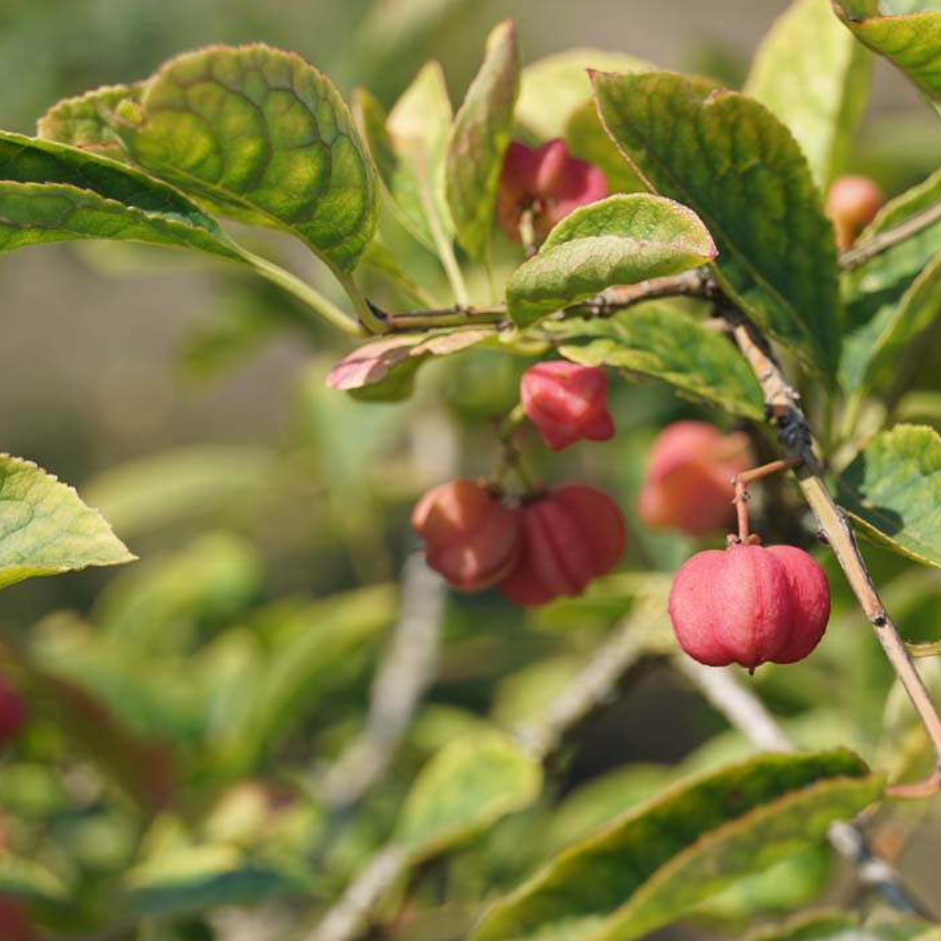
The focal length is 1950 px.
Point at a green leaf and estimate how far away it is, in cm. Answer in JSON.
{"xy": [664, 862], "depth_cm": 15.9}
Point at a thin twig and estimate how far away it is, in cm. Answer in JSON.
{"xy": [879, 620], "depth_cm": 16.3}
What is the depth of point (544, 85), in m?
0.234
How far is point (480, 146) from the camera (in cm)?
18.7
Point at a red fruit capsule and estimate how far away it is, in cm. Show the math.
Position in the image: (749, 606)
Endpoints: (665, 608), (830, 601)
Size in the image = sqrt((830 - 665)^2 + (608 - 601)^2) = 165 px
Real size: about 1.5 cm
Distance from the camera = focal length * real size / size in the image = 1950 * 1.5 / 165 = 17.7 cm
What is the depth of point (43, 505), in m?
0.171
